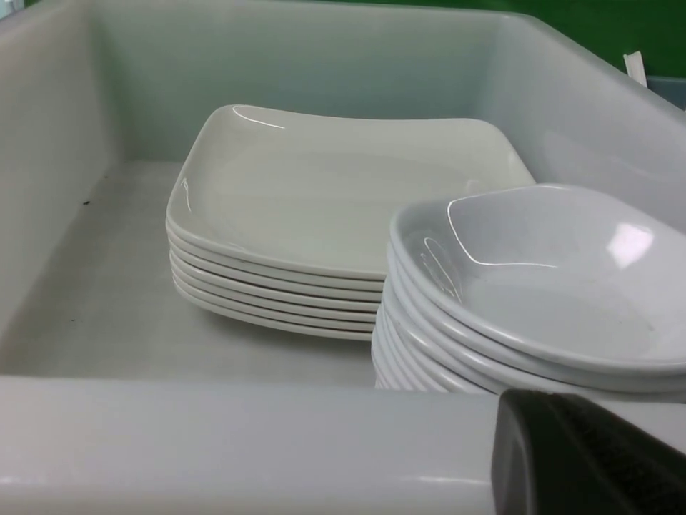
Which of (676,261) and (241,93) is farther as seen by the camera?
(241,93)

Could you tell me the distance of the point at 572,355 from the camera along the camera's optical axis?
0.644ft

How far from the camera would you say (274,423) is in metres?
0.131

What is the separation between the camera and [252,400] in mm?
136

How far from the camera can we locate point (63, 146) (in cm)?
44.4

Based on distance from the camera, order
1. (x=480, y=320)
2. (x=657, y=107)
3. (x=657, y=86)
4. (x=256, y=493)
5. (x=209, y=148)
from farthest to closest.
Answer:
1. (x=657, y=86)
2. (x=209, y=148)
3. (x=657, y=107)
4. (x=480, y=320)
5. (x=256, y=493)

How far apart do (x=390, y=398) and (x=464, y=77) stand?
474 millimetres

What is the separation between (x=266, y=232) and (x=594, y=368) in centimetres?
23.3

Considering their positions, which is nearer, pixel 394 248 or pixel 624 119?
pixel 394 248

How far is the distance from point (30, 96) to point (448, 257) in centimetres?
28.7

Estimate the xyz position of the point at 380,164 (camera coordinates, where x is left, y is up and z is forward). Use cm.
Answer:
(-2.8, 7.1, 49.4)

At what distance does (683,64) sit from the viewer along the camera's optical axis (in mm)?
648

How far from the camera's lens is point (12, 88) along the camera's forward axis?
14.58 inches

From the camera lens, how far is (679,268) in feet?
0.857

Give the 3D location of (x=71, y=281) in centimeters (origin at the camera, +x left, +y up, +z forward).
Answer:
(17.4, -1.5, 40.5)

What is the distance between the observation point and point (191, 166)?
40.7cm

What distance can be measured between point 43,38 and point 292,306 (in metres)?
0.247

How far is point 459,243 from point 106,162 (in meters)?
0.362

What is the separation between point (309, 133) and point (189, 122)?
125 mm

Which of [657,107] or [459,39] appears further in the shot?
[459,39]

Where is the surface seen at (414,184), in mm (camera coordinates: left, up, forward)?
(-52, 53, 470)

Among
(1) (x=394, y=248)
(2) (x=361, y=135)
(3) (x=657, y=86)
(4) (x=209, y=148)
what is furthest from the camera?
(3) (x=657, y=86)

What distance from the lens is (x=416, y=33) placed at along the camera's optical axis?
546 mm
